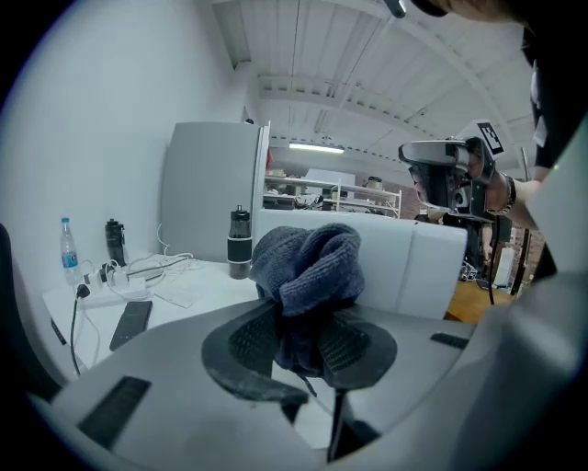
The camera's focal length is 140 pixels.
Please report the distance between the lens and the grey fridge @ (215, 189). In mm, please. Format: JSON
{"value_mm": 636}
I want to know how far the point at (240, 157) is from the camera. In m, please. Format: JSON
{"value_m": 0.644}
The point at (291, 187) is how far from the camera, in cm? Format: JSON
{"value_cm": 376.1}
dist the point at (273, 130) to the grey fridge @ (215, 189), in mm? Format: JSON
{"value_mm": 3009}
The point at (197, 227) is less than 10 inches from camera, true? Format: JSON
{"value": false}
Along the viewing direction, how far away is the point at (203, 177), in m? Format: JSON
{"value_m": 0.612}
